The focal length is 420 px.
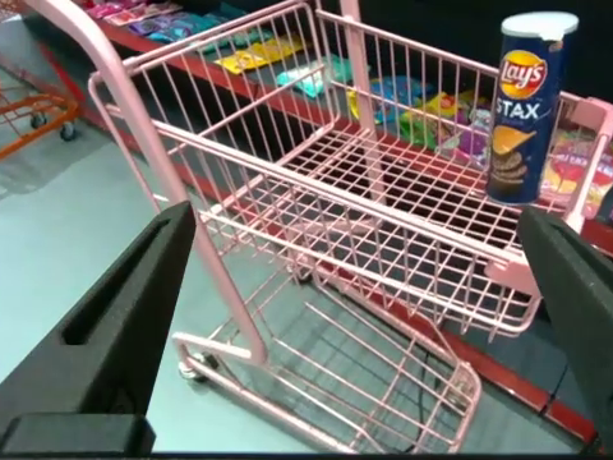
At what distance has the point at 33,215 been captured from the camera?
1.457 metres

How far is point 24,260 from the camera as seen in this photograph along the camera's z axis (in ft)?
4.318

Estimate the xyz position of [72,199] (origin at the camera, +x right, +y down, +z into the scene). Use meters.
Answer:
(-0.816, -0.105, 1.493)

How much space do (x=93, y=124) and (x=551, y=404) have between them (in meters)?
1.868

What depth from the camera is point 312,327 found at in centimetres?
101.8

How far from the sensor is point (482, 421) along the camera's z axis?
2.887 feet

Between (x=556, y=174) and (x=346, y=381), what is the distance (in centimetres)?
59.0

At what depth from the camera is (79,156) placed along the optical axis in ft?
5.452

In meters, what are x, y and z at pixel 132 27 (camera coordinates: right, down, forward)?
(-0.503, -0.587, 1.234)

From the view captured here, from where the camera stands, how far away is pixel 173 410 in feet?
3.054

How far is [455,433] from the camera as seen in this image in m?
0.833

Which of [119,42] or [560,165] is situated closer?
[560,165]

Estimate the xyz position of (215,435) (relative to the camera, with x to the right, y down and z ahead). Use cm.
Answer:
(-19.2, 43.4, 88.5)

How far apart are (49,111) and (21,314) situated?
103.0 centimetres

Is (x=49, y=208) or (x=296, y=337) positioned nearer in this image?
(x=296, y=337)

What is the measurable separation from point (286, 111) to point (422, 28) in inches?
14.24

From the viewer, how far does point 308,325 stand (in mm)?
1023

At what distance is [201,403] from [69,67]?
5.962 ft

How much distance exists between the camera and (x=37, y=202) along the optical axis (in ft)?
4.927

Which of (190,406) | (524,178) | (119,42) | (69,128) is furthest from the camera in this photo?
(69,128)

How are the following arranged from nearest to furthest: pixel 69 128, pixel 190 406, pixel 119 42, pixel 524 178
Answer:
pixel 524 178, pixel 190 406, pixel 119 42, pixel 69 128

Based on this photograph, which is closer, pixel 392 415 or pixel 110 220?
pixel 392 415

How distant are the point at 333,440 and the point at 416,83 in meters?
0.780
